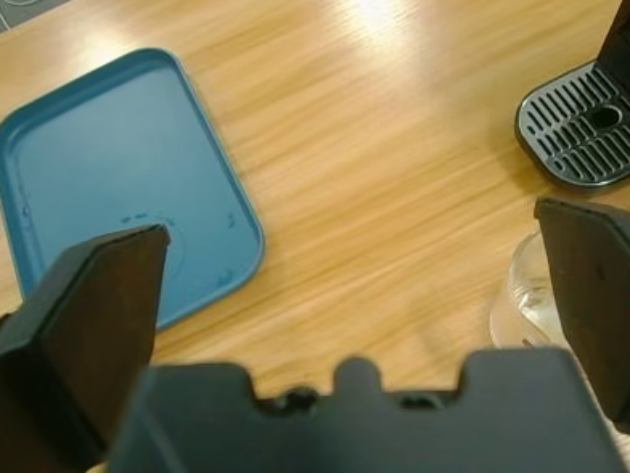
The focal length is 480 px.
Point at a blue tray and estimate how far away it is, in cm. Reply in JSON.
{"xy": [114, 152], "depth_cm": 38.0}
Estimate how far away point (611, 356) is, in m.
0.090
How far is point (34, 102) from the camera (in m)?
0.393
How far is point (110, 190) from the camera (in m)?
0.368
